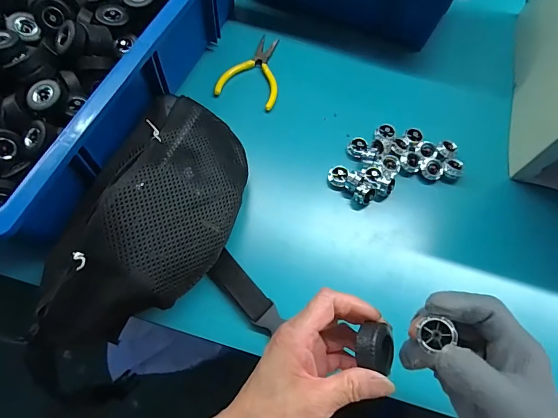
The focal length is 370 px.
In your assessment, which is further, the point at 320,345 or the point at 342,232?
the point at 342,232

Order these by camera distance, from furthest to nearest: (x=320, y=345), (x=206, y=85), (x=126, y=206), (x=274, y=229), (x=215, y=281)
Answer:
(x=206, y=85)
(x=274, y=229)
(x=215, y=281)
(x=126, y=206)
(x=320, y=345)

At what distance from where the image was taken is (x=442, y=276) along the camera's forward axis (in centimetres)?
40.1

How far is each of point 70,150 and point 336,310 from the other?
255 mm

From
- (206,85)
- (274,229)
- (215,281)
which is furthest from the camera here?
(206,85)

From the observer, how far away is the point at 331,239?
0.42 meters

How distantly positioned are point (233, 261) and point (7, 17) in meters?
0.37

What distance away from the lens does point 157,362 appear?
2.529ft

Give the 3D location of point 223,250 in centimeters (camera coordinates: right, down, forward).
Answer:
(-5.6, 4.1, 37.1)

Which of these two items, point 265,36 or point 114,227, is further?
point 265,36

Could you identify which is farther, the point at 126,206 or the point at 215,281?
the point at 215,281

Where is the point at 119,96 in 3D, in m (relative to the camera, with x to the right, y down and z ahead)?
(-0.149, -0.105, 0.350)

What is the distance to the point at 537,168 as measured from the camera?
1.370 feet

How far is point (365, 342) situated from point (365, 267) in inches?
6.09

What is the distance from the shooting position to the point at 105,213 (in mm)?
312

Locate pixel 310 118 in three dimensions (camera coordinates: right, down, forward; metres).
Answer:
(0.040, -0.116, 0.479)

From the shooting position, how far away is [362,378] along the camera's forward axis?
0.817 ft

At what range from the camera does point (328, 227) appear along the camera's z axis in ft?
1.39

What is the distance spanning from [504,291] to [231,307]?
0.30 m

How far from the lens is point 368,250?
16.21 inches

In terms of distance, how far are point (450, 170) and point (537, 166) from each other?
0.09 metres

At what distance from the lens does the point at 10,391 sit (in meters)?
0.96

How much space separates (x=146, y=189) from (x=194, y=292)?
0.352ft
